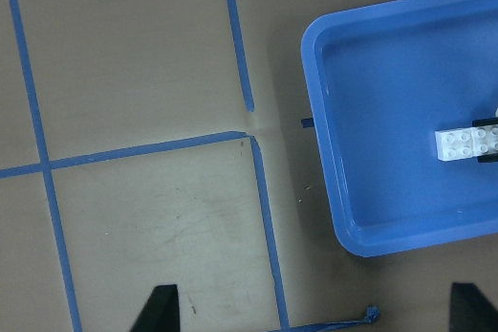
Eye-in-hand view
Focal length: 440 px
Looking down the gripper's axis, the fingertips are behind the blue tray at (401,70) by 36 cm.
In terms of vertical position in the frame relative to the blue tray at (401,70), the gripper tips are further down.
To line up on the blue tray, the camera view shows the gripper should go up.
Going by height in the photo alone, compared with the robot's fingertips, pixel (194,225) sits higher.
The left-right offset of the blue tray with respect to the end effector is 12 cm right.
